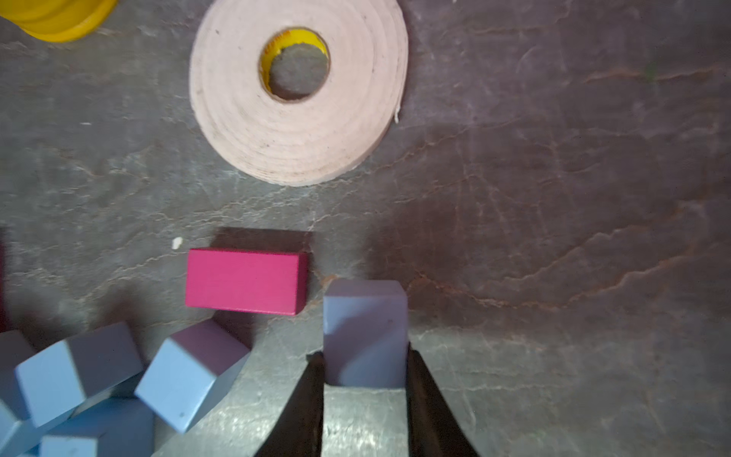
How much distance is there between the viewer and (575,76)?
134 mm

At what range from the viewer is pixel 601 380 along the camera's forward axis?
12.4 centimetres

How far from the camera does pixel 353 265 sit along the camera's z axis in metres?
0.140

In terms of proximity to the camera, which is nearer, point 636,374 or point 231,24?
point 636,374

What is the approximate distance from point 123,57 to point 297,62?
118mm

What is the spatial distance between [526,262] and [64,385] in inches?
9.13

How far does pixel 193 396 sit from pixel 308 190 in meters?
0.105

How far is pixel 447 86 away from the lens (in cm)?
14.1

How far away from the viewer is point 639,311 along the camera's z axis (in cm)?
12.4

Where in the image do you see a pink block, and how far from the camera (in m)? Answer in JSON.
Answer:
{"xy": [244, 281], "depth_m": 0.130}

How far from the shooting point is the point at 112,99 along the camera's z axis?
6.43 inches

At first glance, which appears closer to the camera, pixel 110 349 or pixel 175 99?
pixel 110 349

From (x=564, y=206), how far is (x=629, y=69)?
2.93 inches

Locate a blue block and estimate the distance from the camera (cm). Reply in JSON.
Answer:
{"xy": [364, 313], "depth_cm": 9.0}

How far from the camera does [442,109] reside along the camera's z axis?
0.141m

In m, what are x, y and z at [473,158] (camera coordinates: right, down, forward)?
(0.060, -0.032, 0.137)

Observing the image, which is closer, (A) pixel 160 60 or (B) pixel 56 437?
(B) pixel 56 437

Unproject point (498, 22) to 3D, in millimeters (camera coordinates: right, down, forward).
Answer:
(76, -103, 141)

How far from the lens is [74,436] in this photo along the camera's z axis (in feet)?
0.397
